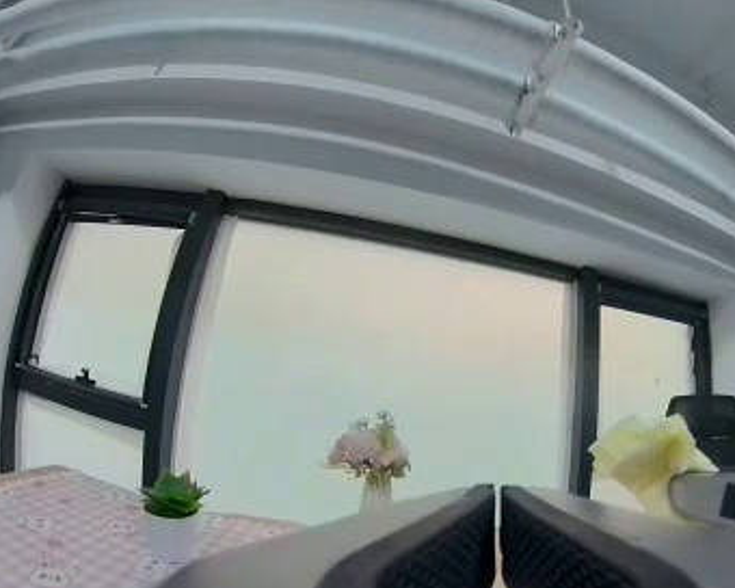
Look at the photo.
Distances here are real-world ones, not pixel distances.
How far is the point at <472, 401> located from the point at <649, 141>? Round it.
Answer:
4 ft
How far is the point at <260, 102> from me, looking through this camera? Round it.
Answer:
4 ft
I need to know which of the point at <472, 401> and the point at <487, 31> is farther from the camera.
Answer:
the point at <472, 401>
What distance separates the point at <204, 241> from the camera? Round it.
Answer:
4 ft
